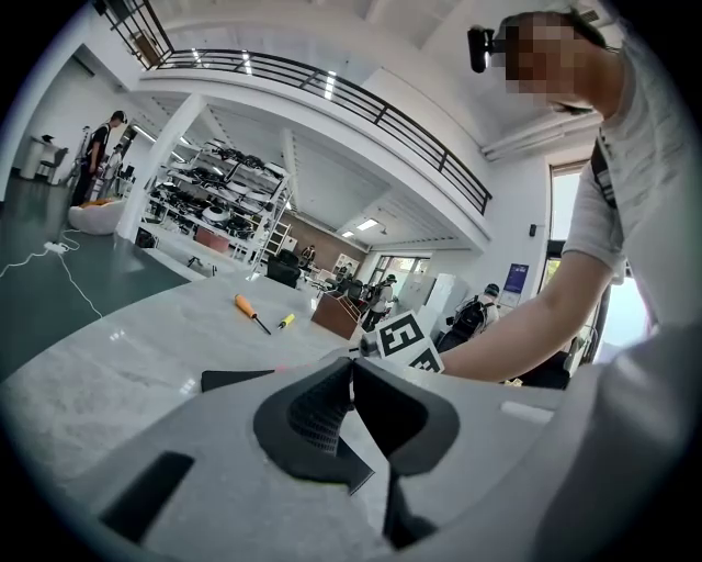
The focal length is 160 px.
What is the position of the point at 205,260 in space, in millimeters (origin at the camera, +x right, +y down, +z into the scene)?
(-1822, -203, 1674)

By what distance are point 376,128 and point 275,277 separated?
8.109 ft

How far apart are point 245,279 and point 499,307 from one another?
3.034 meters

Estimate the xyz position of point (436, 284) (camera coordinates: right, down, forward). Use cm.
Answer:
(159.6, 15.0, 291.4)

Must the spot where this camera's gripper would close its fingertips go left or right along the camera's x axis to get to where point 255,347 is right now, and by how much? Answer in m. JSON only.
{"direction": "left", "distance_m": 0.209}

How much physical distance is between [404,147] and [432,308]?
258.8 centimetres

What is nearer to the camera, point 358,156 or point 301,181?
point 358,156

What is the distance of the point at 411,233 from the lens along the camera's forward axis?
13.888 feet

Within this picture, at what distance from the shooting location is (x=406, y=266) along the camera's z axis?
4923mm

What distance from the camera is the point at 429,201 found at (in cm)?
216.2

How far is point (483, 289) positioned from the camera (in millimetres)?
2359

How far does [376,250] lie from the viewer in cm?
556.4

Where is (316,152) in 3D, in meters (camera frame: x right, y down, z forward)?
(-0.622, -2.237, 2.518)

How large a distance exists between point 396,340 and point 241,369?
0.256 m

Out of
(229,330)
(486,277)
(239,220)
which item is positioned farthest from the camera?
(486,277)

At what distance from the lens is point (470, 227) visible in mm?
2420

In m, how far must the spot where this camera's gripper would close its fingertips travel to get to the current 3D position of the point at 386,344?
0.093

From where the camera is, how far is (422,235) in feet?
13.269

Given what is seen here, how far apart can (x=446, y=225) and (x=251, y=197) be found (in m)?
2.930

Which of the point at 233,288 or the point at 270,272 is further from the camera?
the point at 270,272

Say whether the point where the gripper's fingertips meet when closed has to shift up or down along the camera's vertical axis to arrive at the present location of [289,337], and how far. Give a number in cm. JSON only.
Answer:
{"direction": "down", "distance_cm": 10.8}

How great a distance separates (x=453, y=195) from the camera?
216.8cm

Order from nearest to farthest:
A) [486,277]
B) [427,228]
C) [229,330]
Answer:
[229,330]
[486,277]
[427,228]

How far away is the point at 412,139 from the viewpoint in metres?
2.162

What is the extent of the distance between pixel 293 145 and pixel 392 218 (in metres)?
2.737

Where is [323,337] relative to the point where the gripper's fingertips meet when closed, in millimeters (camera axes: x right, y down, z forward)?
(-98, 140, 396)

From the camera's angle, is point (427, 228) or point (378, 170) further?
point (427, 228)
